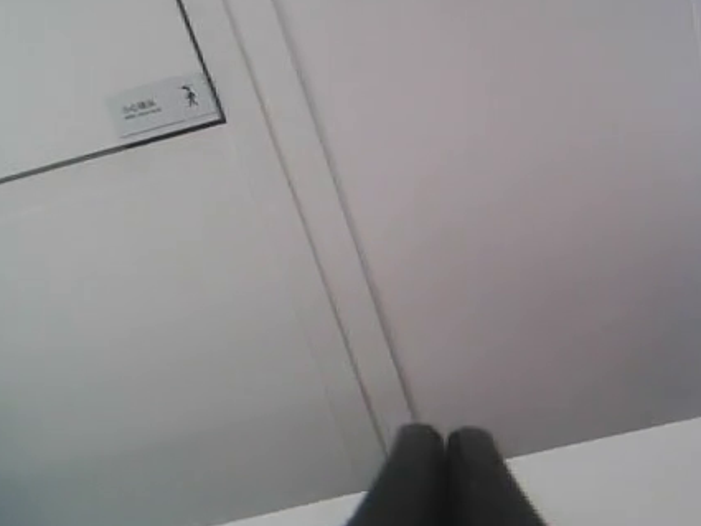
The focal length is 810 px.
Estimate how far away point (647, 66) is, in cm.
112.2
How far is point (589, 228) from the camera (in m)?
1.202
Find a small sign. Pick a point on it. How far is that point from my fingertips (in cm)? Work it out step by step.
Where the fingertips would meet: at (449, 500), depth ≈ 12.0 cm
Small sign: at (165, 104), depth ≈ 119.7 cm
Forward = object depth − fingertip depth = 119.7 − 12.0 = 107.7 cm
Right of the fingertips ≈ -40.2 cm
Down from the fingertips ≈ -27.9 cm
Distance = √(forward² + right² + down²) = √(107.7² + (-40.2)² + (-27.9)²) = 118.3 cm
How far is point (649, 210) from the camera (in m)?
1.188
